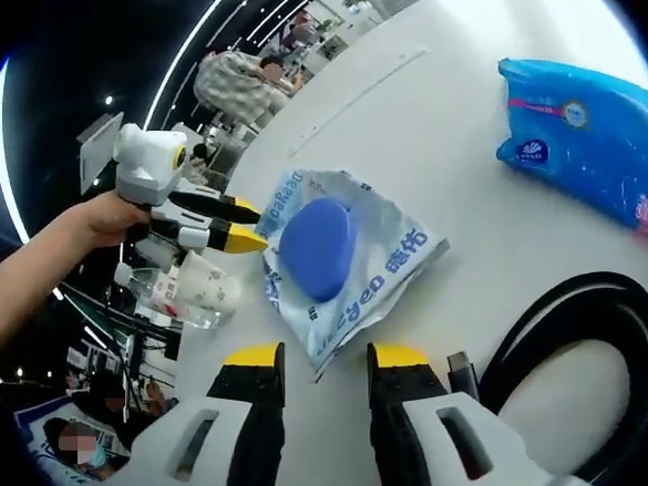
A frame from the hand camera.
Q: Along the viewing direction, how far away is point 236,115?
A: Approx. 168.3 centimeters
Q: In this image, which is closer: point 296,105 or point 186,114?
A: Point 296,105
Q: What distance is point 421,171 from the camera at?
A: Approx. 15.6 centimeters
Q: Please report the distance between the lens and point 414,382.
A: Approx. 6.8 centimeters
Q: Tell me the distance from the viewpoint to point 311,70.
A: Approx. 269.6 centimeters
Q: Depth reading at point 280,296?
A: Approx. 20.0 centimeters
